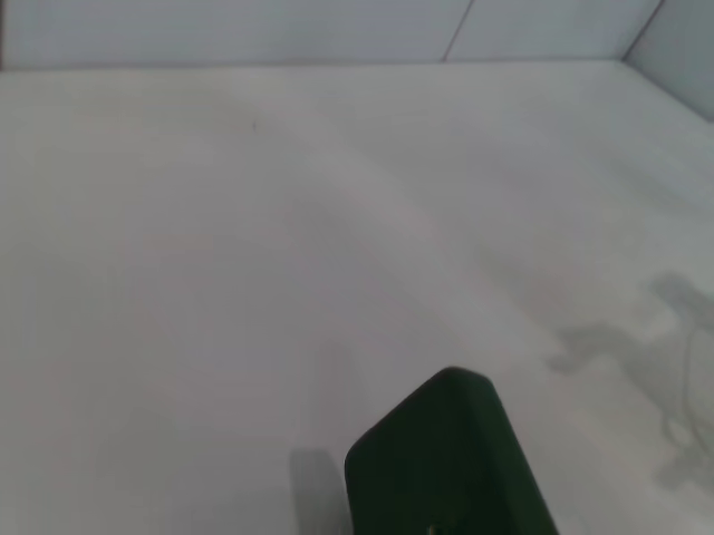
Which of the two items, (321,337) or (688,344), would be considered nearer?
(321,337)

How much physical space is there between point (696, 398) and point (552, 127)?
0.31 m

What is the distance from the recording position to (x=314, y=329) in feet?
1.07

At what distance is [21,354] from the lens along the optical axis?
25.8 centimetres

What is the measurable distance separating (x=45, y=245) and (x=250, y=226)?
0.10 meters

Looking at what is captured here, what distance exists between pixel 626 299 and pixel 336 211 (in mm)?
205

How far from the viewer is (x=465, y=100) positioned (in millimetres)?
603

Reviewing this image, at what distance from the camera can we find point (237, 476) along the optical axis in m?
0.25

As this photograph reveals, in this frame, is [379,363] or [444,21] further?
[444,21]

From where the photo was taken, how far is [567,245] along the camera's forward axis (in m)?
0.48

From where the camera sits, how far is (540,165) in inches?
22.14

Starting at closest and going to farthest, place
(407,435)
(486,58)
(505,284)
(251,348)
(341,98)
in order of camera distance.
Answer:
(407,435) < (251,348) < (505,284) < (341,98) < (486,58)

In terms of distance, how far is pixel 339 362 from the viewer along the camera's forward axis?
0.32 m

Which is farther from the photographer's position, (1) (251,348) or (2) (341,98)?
(2) (341,98)

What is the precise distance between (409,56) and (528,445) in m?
0.39

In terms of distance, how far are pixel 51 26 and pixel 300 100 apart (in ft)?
0.56

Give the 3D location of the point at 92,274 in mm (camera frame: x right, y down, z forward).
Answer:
(-113, 2, 299)

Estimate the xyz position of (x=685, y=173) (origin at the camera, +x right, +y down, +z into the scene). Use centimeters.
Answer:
(33.1, -9.6, 67.6)

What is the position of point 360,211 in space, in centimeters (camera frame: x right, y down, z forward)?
(0.7, -3.6, 41.5)

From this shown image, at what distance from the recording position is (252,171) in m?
0.40

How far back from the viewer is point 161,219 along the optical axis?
34.3cm

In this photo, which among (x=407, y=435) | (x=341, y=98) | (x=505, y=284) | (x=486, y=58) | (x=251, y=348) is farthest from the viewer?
(x=486, y=58)

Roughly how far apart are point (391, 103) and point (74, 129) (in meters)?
0.26
